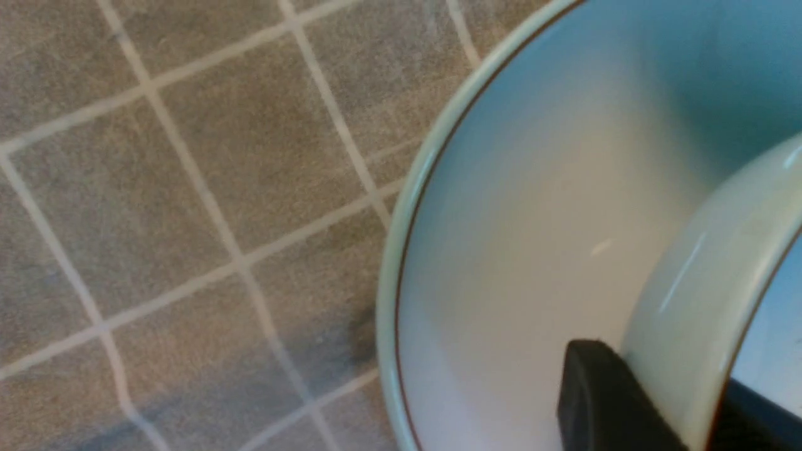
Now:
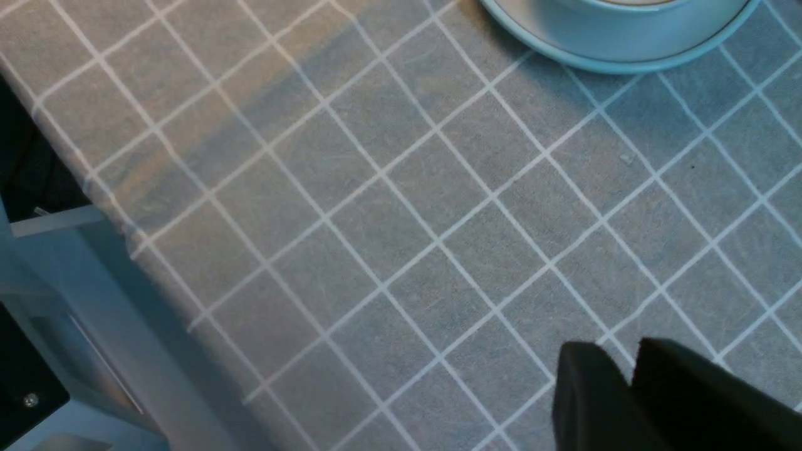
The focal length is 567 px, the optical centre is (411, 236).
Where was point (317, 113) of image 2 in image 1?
out of view
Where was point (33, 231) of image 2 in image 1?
out of view
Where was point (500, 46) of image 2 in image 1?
out of view
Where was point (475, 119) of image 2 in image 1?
out of view
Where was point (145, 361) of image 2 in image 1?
out of view
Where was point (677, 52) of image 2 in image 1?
out of view
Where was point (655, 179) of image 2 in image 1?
out of view
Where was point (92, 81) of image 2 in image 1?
out of view
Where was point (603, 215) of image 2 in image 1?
out of view
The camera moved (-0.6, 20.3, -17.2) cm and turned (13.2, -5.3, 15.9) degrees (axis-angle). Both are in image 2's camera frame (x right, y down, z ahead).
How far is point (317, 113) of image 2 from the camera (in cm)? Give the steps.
In image 1: out of view, so can't triangulate
Depth by eye: about 30.6 cm
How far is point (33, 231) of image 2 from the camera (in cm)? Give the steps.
In image 1: out of view, so can't triangulate
Depth by eye: about 53.0 cm
